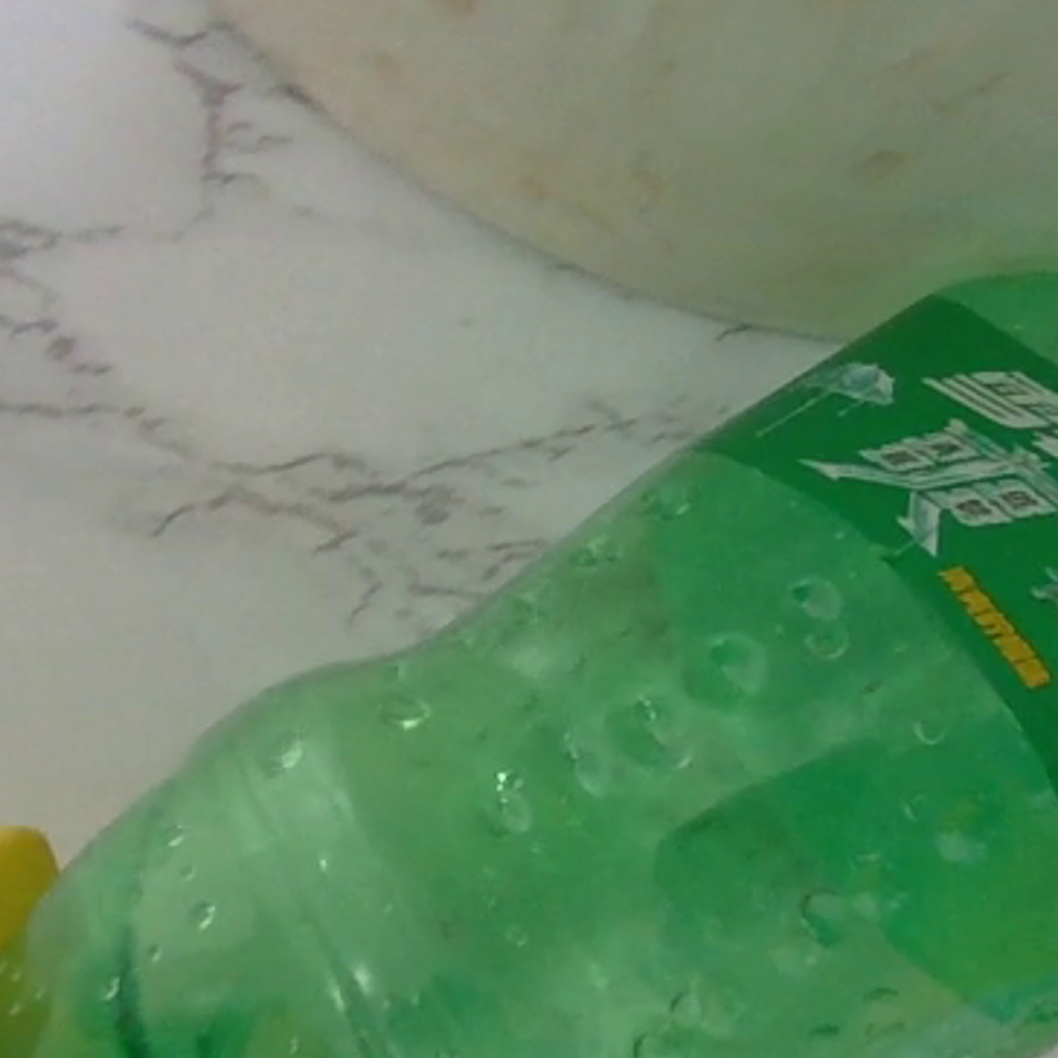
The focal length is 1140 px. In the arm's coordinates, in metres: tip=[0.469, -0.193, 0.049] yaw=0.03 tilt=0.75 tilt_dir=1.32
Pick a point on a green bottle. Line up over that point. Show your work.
Green bottle: pixel (806, 809)
Where the gripper would land: (638, 896)
Offset right in the image ≈ 0.007 m
Offset up in the image ≈ 0.008 m
Image right, in the arm's axes = (cos(yaw), sin(yaw)) = (cos(0.03), sin(0.03)) = (1.000, 0.030)
Image up, in the arm's axes = (-sin(yaw), cos(yaw)) = (-0.030, 1.000)
Move = offset right · image right + offset up · image up = 0.007 · (1.000, 0.030) + 0.008 · (-0.030, 1.000) = (0.007, 0.008) m
Target = tip + move = (0.469, -0.193) + (0.007, 0.008) = (0.476, -0.185) m
Length of the move = √(0.007² + 0.008²) = 0.011 m
Lined up before moving (within 0.02 m)? 0.011 < 0.02, so yes
